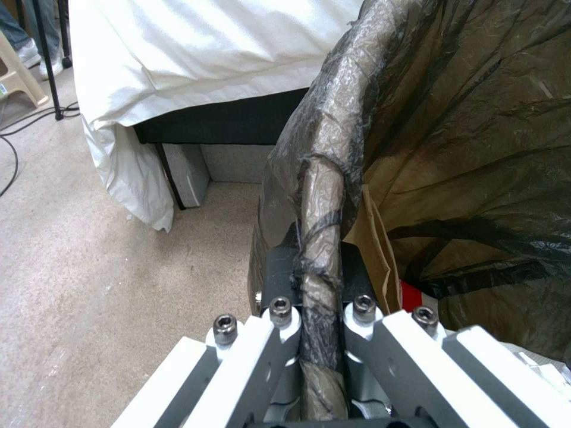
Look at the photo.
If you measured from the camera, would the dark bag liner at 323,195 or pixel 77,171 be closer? the dark bag liner at 323,195
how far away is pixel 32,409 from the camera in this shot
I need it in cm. 57.0 centimeters
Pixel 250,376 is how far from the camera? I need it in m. 0.076 meters
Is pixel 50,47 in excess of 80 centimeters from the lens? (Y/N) Y
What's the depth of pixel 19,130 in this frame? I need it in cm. 128.8 centimeters
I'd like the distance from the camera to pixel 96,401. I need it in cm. 56.2 centimeters
